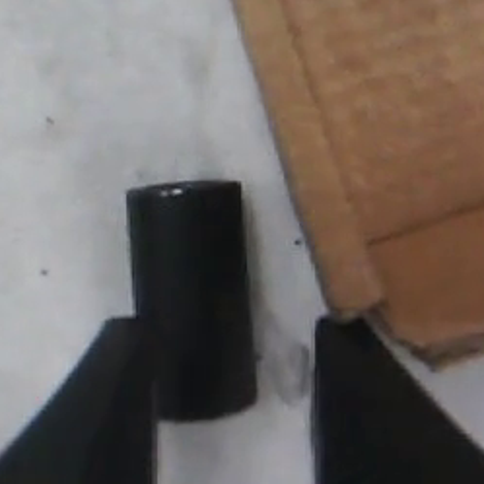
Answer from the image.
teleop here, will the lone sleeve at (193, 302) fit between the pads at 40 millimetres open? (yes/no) yes
